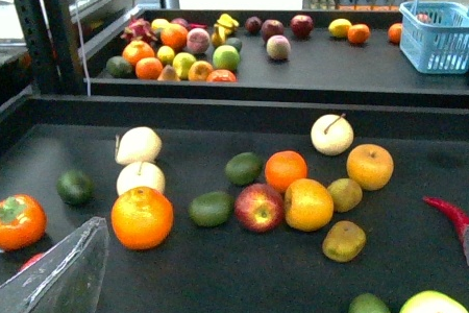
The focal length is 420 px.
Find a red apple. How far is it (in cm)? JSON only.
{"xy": [258, 208], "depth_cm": 66.0}
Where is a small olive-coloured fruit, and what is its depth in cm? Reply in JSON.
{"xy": [343, 192], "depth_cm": 72.9}
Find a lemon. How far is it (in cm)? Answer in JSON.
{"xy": [339, 28], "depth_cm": 162.1}
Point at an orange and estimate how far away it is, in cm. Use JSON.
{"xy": [286, 170], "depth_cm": 73.8}
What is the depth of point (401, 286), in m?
0.597
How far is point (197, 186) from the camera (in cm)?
79.7
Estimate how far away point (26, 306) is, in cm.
6.9
